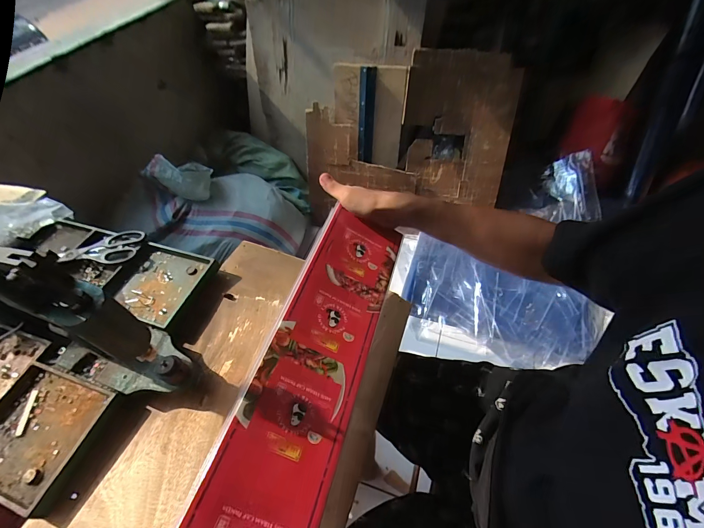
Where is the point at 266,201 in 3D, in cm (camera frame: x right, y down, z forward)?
(-35.4, -25.8, 137.6)

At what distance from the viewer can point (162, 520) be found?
36.0 cm

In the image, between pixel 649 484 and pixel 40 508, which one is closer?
pixel 649 484

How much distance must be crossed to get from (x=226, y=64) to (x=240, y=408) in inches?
66.80

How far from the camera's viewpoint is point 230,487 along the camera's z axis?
0.902 feet

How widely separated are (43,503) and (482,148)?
157.0cm

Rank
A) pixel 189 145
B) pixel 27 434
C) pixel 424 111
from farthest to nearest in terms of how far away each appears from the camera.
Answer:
pixel 189 145, pixel 424 111, pixel 27 434

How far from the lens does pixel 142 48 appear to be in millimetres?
1316

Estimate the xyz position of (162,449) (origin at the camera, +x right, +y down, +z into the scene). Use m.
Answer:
(-0.230, 0.226, 0.404)

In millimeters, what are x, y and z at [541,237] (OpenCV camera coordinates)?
(245, -34, 429)

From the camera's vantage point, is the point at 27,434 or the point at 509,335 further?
the point at 509,335

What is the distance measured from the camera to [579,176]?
4.743ft

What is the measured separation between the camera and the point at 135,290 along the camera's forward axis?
529 mm

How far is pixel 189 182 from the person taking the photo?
3.890 feet

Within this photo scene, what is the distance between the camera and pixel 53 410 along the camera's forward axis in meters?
0.427

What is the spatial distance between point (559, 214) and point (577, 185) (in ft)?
0.457

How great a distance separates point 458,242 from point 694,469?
0.315 m

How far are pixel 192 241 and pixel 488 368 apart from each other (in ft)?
3.607

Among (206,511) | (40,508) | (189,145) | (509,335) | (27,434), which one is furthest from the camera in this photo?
(189,145)

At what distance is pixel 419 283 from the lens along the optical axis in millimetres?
1358

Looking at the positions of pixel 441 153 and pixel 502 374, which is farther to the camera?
pixel 441 153

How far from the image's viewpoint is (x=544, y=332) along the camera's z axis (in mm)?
1183

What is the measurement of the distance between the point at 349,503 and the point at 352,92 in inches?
53.15
